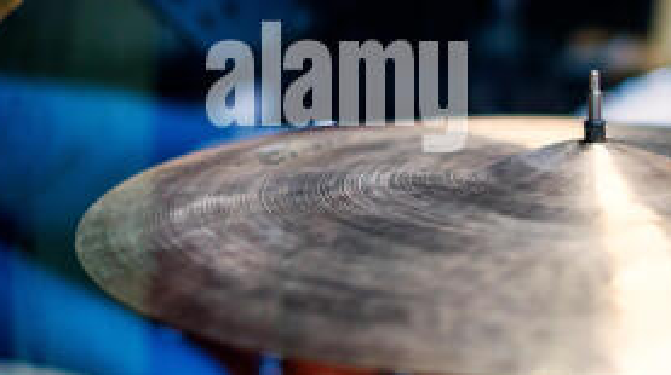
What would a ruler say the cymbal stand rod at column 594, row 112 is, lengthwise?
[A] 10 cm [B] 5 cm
[B]
